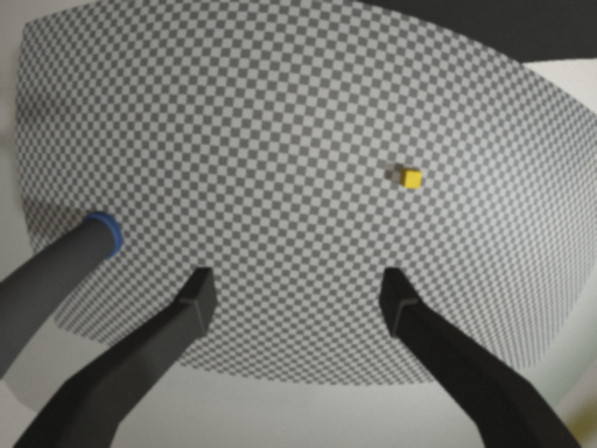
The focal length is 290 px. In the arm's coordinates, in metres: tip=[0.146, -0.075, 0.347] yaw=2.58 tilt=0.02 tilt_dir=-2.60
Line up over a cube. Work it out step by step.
Cube: pixel (409, 177)
Going straight down, the gripper lands at: (296, 158)
Offset right in the picture: about 0.164 m
Offset up in the picture: about -0.020 m
Picture right, in the arm's axes = (cos(yaw), sin(yaw)) = (cos(2.58), sin(2.58)) = (-0.846, 0.533)
Picture up, in the arm's axes = (-sin(yaw), cos(yaw)) = (-0.533, -0.846)
Move = offset right * picture right + offset up * picture up = 0.164 * (-0.846, 0.533) + (-0.020) * (-0.533, -0.846) = (-0.128, 0.104) m
Goal = tip + move = (0.146, -0.075) + (-0.128, 0.104) = (0.018, 0.029) m
Distance to move = sqrt((-0.128)^2 + 0.104^2) = 0.165 m
Lined up already (within 0.02 m)? 0.165 >= 0.02, so no
